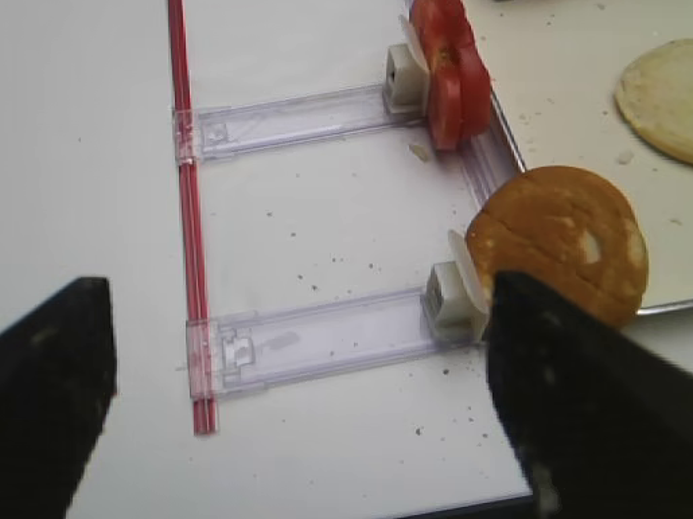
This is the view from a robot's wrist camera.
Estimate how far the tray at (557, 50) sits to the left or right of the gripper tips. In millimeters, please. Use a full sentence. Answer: The left/right displacement of the tray at (557, 50) relative to the tool tip is 168 mm right.
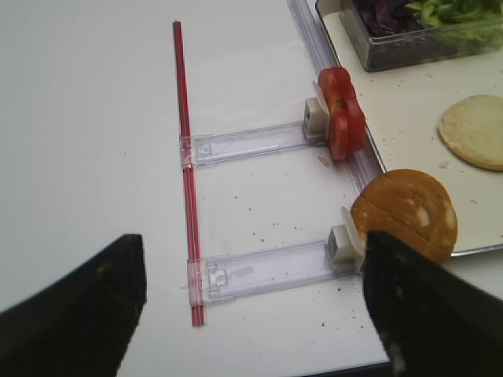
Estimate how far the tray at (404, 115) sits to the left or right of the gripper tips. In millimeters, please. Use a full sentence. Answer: The left/right displacement of the tray at (404, 115) relative to the tool tip is 164 mm right.
